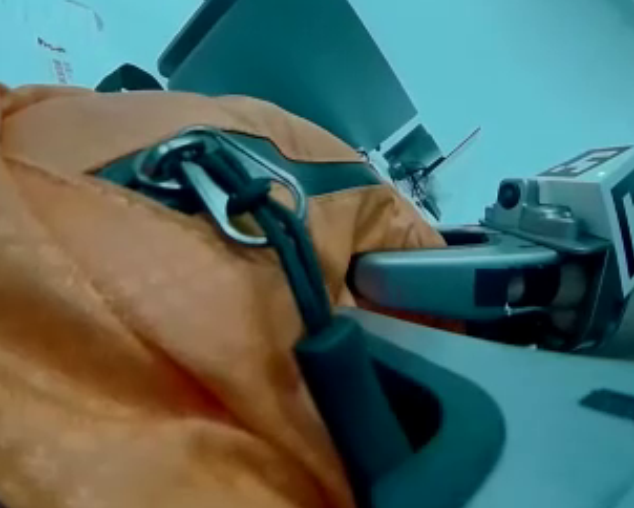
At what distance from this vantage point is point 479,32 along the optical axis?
172.3 cm

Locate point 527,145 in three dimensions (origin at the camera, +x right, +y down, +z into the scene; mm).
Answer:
(1414, -627, 1823)

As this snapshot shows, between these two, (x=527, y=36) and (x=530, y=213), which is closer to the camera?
(x=530, y=213)

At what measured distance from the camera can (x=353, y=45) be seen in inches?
16.25

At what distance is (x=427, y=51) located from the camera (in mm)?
1878

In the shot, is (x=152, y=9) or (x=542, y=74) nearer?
(x=152, y=9)

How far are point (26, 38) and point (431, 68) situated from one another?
2315 millimetres

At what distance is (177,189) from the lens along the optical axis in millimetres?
84

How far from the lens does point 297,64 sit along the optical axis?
392 millimetres

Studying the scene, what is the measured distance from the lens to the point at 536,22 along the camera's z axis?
5.142ft

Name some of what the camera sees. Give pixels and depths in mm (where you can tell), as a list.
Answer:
- orange fabric (66, 349)
- metal clip (215, 192): 85 mm

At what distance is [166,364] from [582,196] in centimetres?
20.2

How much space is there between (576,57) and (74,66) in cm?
264.3

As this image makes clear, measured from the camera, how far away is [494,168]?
6.338 feet

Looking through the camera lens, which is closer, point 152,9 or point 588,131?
point 152,9

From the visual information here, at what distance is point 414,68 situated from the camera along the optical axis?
6.354 feet

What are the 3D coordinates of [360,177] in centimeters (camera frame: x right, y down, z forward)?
(1.9, -3.3, 13.7)

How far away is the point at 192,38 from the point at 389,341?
0.366m
